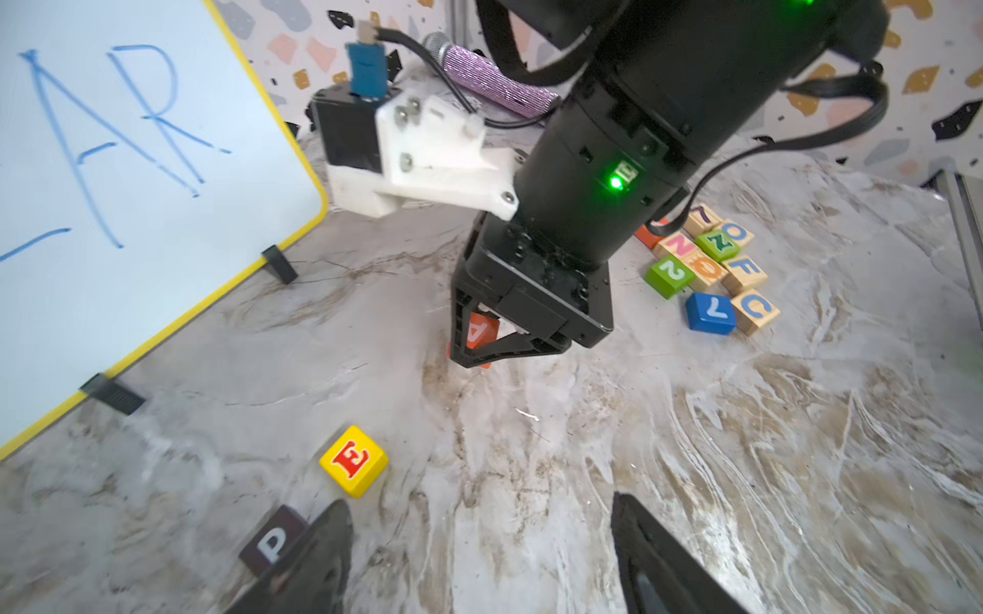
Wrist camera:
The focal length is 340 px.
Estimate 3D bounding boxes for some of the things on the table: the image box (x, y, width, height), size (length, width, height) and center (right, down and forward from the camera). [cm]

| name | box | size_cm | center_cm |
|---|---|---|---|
| blue letter block | [686, 293, 51, 43] | [3.3, 2.7, 1.6] | [18.6, 0.8, 29.7] |

